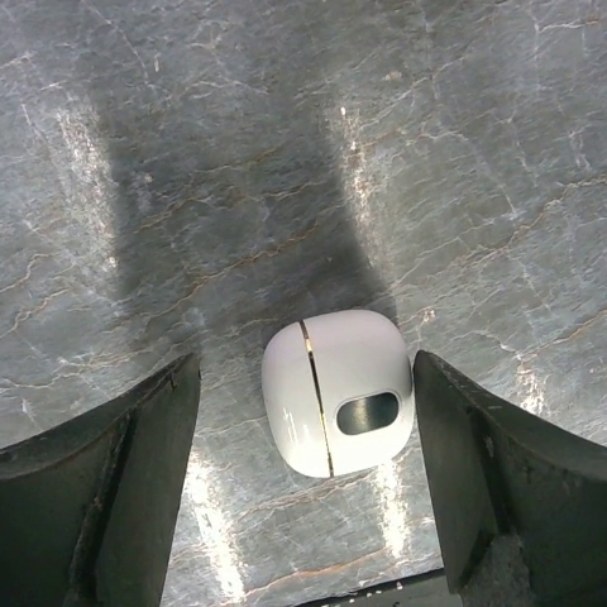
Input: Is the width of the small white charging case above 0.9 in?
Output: Yep
